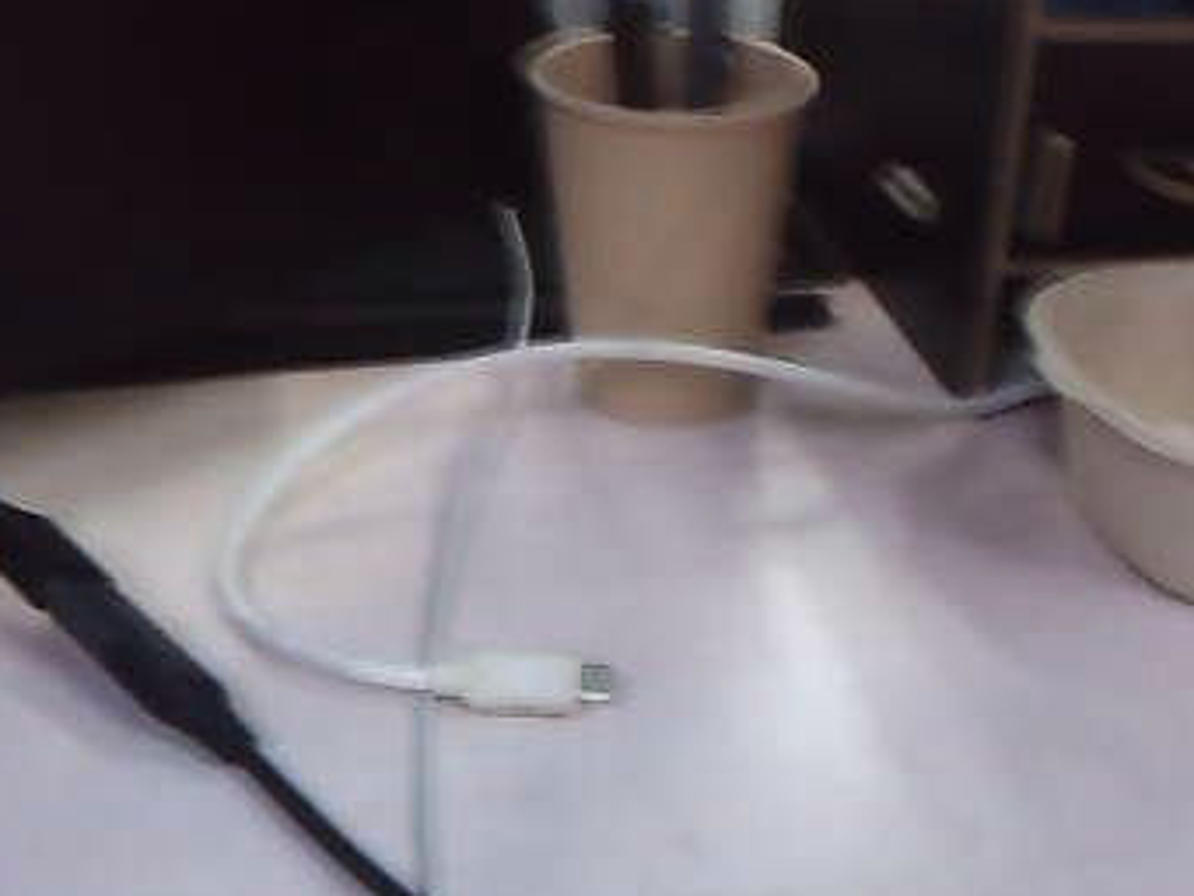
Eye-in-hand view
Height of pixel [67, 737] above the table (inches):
0
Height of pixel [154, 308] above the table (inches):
2
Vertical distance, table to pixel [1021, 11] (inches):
4
